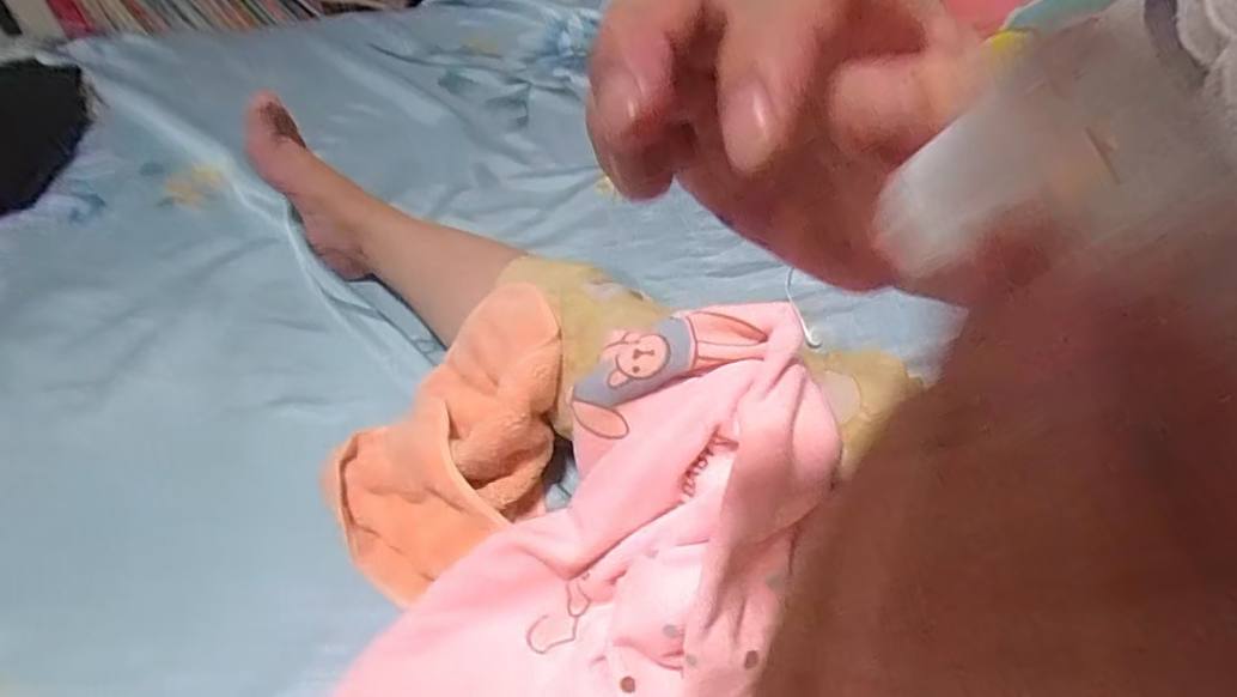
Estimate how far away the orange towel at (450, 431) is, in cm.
54.6
